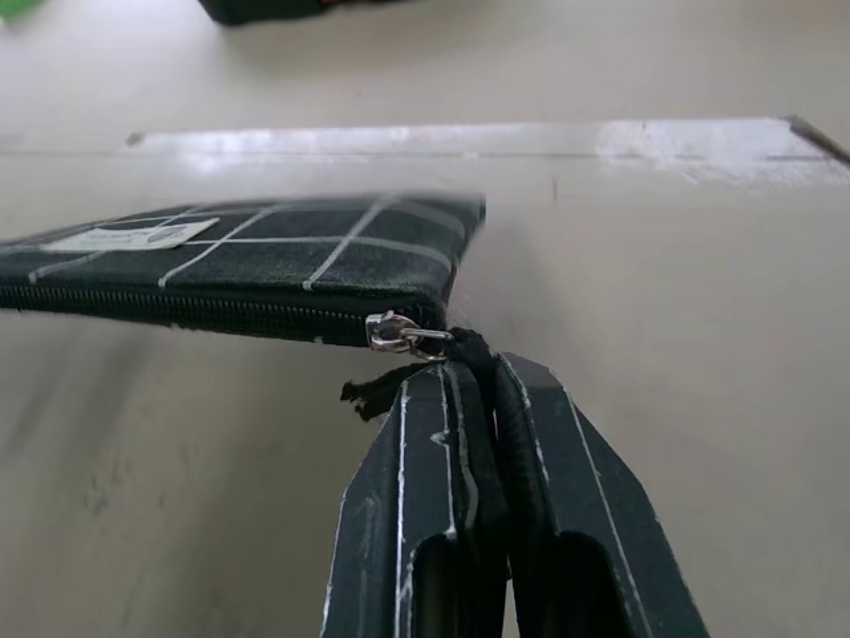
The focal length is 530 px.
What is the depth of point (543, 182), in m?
0.22
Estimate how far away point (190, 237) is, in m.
0.14
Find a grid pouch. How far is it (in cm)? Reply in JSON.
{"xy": [355, 269], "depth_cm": 10.5}
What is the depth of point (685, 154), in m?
0.21
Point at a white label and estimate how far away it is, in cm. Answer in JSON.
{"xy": [157, 238], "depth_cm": 13.8}
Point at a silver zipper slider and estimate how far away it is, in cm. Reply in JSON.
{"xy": [391, 332], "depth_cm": 9.1}
